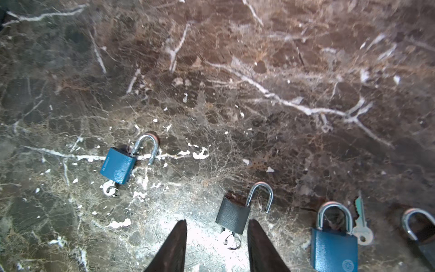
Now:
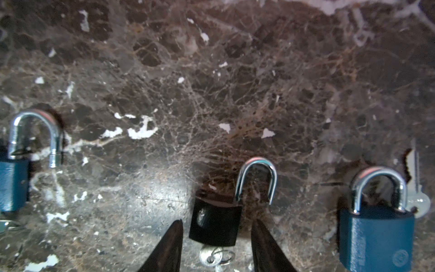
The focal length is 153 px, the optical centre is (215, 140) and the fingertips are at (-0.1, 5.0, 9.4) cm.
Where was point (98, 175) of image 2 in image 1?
[170, 174]
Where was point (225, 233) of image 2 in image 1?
[237, 223]
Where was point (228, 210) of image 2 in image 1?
[241, 208]
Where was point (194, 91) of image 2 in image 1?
[232, 139]
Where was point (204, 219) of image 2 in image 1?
[226, 210]
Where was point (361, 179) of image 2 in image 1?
[323, 207]
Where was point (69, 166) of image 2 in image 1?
[155, 166]
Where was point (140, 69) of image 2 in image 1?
[206, 124]
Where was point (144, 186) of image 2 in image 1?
[194, 186]
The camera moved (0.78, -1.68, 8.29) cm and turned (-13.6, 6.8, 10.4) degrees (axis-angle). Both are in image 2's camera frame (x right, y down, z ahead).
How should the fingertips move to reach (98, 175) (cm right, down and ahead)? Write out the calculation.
Match in image 1: (170, 174)
Lens distortion: small
Without the rotation = (170, 174) rotated by (13.6, -6.8, -10.4) degrees = (155, 147)
Shift in x = 155 − 98 = 57 px
Pixels from centre = 155 − 215 = -60 px
Depth = (focal length × move right − pixels from centre × move ahead) ÷ shift = (153 × 0.78 − (-60) × 8.29) ÷ 57 = (119.34 − (-497.4)) ÷ 57 = 616.74 ÷ 57 = 10.8 cm
Right of the camera ≈ -8.3 cm
Down from the camera ≈ 2.3 cm
From the fingertips = (right, down, depth) − fingertips = (-8.3, 2.3, 10.8) − (-0.1, 5.0, 9.4) = (-8.2, -2.7, 1.4) cm
Between the fingers? no
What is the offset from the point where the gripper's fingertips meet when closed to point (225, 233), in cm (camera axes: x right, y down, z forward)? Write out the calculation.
Match in image 1: (237, 223)
Lens distortion: small
Without the rotation = (237, 223) rotated by (13.6, -6.8, -10.4) degrees = (228, 177)
Shift in y = 177 − 233 = -56 px
Pixels from centre = 177 − 140 = 37 px
Depth = (focal length × move down − pixels from centre × move ahead) ÷ shift = (153 × (-1.68) − 37 × 8.29) ÷ (-56) = (-257.04 − 306.73) ÷ (-56) = -563.77 ÷ (-56) = 10.1 cm
Right of the camera ≈ 0.7 cm
Down from the camera ≈ 5.7 cm
From the fingertips = (right, down, depth) − fingertips = (0.7, 5.7, 10.1) − (-0.1, 5.0, 9.4) = (0.8, 0.7, 0.7) cm
Between the fingers? yes
